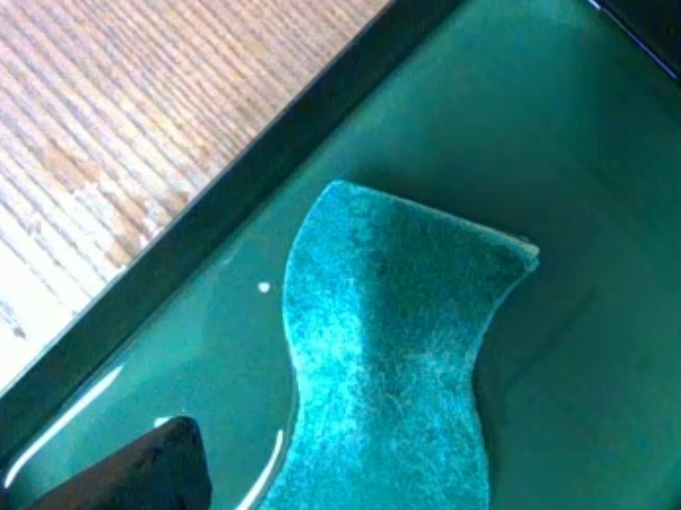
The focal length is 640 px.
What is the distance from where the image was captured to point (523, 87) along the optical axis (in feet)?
0.694

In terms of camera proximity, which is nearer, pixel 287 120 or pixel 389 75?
pixel 287 120

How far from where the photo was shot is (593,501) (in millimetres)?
208

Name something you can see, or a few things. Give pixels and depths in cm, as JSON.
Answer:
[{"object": "teal sponge", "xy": [385, 365], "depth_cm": 19.5}]

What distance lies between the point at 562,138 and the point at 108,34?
15.7cm

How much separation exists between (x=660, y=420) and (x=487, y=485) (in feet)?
0.211

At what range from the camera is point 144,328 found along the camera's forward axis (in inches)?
8.54

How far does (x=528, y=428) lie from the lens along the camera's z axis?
210mm

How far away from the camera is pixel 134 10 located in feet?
0.743

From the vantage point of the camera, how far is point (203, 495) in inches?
4.06

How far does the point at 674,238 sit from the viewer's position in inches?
8.15

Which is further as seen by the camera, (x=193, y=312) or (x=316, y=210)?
(x=193, y=312)

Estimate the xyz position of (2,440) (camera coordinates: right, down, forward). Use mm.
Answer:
(-95, 53, 204)

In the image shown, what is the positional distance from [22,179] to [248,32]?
8.8cm

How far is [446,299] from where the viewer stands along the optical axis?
19.3 cm

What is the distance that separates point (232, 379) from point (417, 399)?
62 millimetres

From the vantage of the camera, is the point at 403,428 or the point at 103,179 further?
the point at 103,179

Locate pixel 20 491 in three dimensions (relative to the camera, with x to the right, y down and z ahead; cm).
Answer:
(-9.7, 7.3, 22.0)
